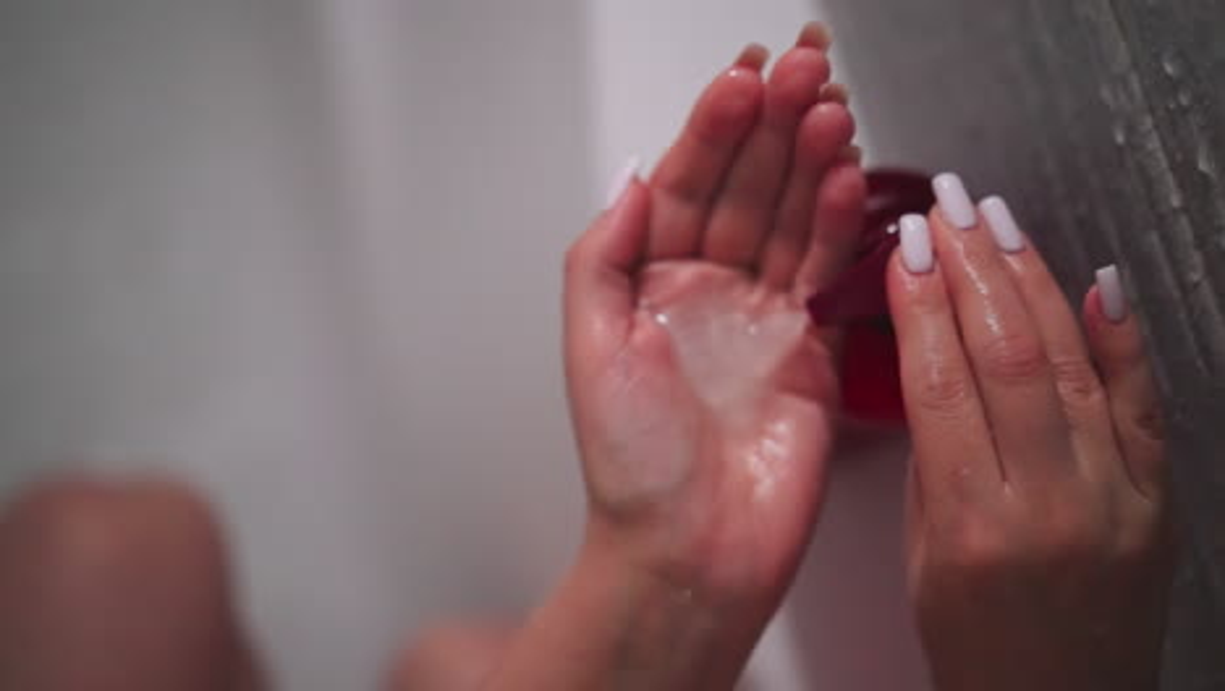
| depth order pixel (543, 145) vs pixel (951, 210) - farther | pixel (543, 145) |
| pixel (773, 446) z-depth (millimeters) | 451 |
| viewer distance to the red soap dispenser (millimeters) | 441 |
